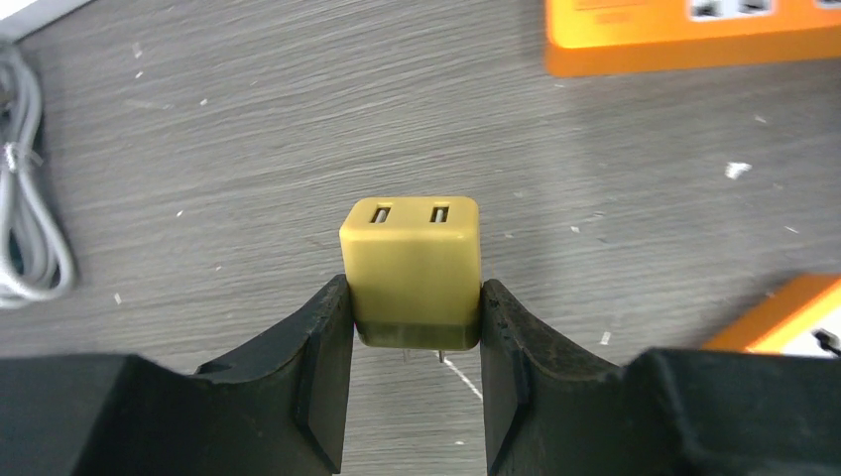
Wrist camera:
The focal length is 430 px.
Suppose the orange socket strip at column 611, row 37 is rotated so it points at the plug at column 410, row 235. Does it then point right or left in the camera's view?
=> Left.
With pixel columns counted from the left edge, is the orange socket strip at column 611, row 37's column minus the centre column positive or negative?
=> Positive.
